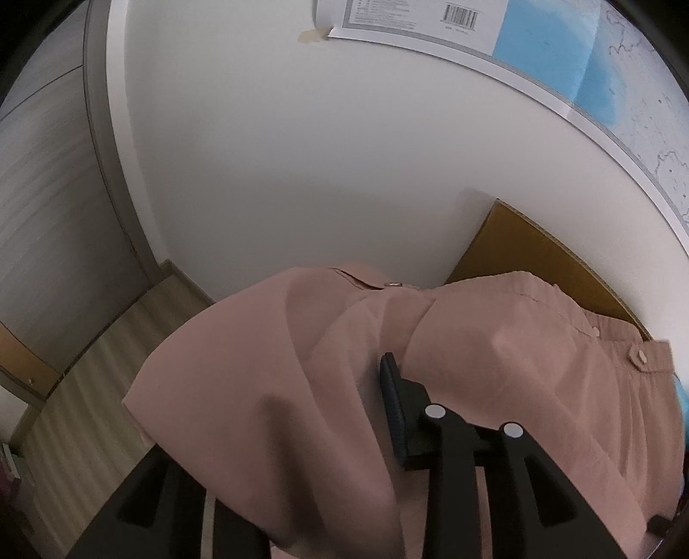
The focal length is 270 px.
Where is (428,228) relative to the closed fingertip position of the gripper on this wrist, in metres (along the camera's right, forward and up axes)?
(0.086, 0.137, 0.106)

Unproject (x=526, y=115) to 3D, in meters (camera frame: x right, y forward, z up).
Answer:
(0.146, 0.139, 0.148)

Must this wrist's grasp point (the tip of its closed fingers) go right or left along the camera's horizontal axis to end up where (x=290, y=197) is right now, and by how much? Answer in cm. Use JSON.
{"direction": "left", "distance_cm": 8.2}

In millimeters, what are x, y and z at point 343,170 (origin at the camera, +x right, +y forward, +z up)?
(-5, 280, 144)

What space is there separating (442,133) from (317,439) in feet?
0.810

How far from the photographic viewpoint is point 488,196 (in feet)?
0.682

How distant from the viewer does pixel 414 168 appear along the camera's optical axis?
0.234 metres

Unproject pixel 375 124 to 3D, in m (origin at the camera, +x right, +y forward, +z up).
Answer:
(0.028, 0.223, 0.172)

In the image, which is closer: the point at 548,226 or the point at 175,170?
the point at 548,226

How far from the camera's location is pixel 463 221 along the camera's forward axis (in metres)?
0.237

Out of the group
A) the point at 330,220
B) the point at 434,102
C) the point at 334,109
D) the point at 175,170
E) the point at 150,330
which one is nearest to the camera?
the point at 434,102

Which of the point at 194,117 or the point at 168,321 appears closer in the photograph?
the point at 194,117

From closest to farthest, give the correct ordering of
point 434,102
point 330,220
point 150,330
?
point 434,102 < point 330,220 < point 150,330

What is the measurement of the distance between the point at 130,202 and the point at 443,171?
33.19 inches

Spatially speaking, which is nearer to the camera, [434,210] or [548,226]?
[548,226]

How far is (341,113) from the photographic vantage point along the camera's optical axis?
23.3 centimetres

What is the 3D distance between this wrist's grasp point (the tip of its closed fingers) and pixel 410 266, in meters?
0.204

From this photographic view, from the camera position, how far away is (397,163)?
0.240 meters

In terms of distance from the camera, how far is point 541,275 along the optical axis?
20.4 cm

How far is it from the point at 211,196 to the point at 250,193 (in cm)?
14.1

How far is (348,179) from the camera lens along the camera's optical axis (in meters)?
0.284

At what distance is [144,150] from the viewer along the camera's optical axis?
50.7 centimetres

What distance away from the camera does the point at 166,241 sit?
30.04 inches

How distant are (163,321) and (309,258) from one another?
66.8 cm

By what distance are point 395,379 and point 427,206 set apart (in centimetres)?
21.1

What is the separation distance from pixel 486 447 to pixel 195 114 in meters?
0.569

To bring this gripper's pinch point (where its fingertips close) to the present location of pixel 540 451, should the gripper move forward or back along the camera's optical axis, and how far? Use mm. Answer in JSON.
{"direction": "back", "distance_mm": 81}
